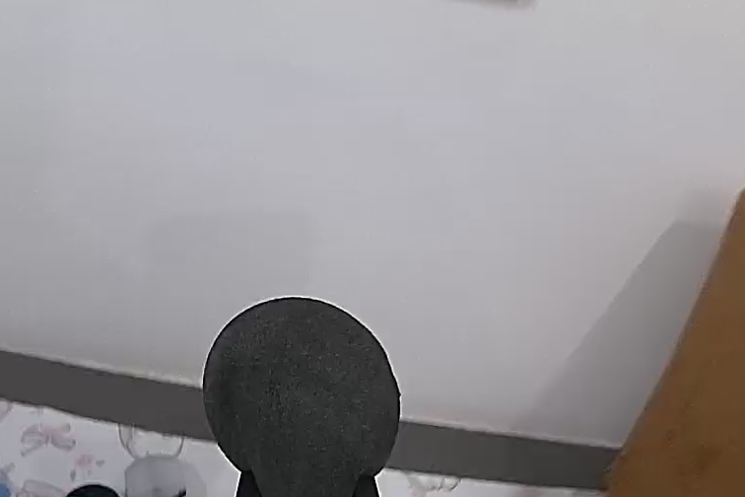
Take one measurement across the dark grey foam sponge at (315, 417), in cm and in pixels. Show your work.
True size ~ 3.6 cm
Edge pixels: (234, 464), (392, 374)
Size in the image = sqrt((392 - 234)**2 + (464 - 374)**2) = 182 px
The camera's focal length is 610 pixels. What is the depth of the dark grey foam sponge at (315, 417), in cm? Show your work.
Distance = focal length * true size / size in the image = 610 * 3.6 / 182 = 12.1 cm
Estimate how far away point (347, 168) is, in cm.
31.3
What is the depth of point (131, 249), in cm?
37.7
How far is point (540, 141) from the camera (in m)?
0.281
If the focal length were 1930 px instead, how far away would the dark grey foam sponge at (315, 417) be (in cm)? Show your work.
Distance = focal length * true size / size in the image = 1930 * 3.6 / 182 = 38.2 cm
